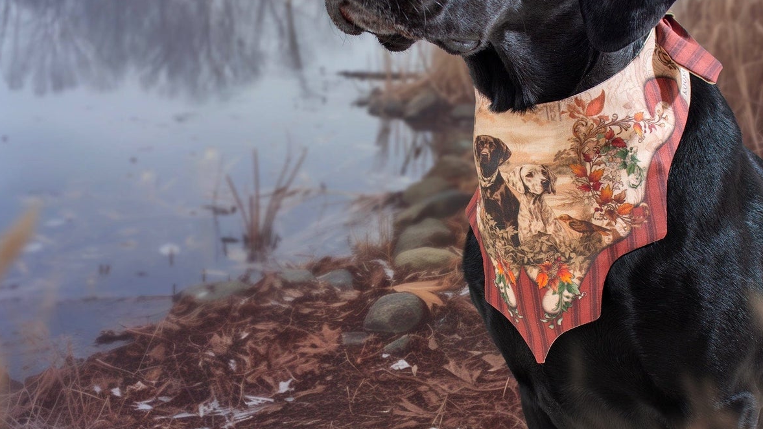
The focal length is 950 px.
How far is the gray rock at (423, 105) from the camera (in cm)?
366.0
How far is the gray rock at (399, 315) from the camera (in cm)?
271.3
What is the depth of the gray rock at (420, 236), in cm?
306.4
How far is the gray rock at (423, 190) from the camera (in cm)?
336.1
